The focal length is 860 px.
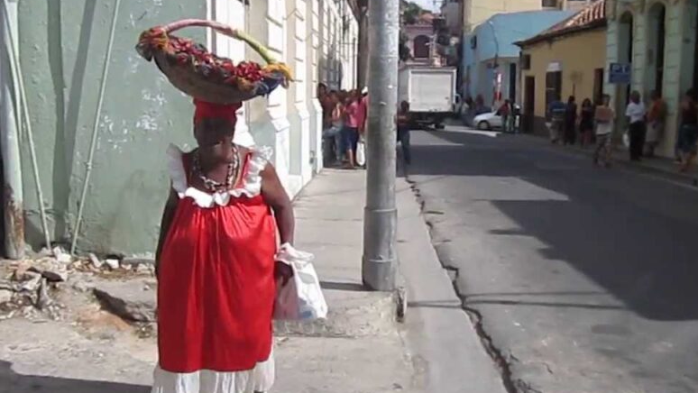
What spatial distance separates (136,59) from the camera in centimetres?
628

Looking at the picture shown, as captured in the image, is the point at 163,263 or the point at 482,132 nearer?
the point at 163,263

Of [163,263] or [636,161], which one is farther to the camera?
[636,161]

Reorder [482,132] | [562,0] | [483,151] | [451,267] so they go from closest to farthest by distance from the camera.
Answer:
[451,267]
[483,151]
[482,132]
[562,0]

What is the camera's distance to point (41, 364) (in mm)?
4771

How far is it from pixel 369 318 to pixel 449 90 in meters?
35.6

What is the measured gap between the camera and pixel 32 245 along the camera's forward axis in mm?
6424

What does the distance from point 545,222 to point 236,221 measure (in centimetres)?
749

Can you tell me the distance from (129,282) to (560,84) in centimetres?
2983

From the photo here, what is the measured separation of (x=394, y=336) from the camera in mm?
5646

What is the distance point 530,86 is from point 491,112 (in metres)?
6.18

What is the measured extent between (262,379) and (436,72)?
37.9 metres

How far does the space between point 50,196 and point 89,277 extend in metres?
0.75

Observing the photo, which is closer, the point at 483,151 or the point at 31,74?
the point at 31,74

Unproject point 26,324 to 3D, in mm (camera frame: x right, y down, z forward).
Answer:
(-2026, 807, 5423)

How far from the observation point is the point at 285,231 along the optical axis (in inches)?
152

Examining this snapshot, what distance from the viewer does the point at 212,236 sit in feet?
11.8

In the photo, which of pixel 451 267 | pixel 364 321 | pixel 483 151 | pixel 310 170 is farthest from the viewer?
pixel 483 151

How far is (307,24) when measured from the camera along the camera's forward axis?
48.7 ft

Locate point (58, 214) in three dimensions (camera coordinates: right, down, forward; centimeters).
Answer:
(-217, 14, 641)

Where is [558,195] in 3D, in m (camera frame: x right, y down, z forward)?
(3.28, -0.02, 13.36)

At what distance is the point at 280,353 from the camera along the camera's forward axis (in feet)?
16.9

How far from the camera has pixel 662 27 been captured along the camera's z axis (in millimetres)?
22860
